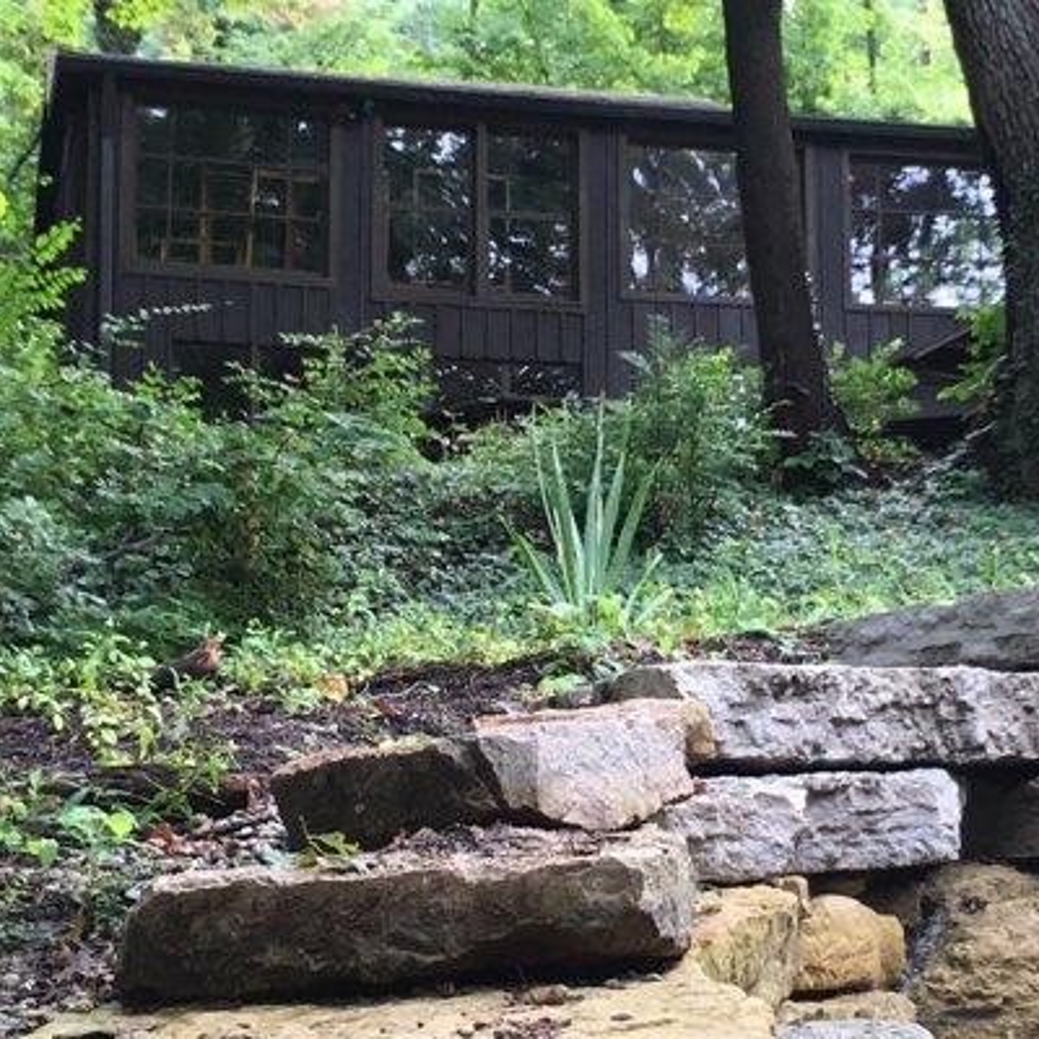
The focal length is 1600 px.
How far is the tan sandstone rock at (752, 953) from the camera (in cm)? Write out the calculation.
Edge pixels: (773, 884), (773, 1007)
Actual span ~ 20.0 cm
Apparent span = 1007 - 884 = 123 px
Distance = focal length * actual span / apparent span = 1600 * 20.0 / 123 = 260.2 cm
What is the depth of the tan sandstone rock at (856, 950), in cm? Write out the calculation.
Edge pixels: (797, 946), (907, 946)
Actual span ~ 21.1 cm
Apparent span = 907 - 797 = 110 px
Distance = focal length * actual span / apparent span = 1600 * 21.1 / 110 = 306.9 cm
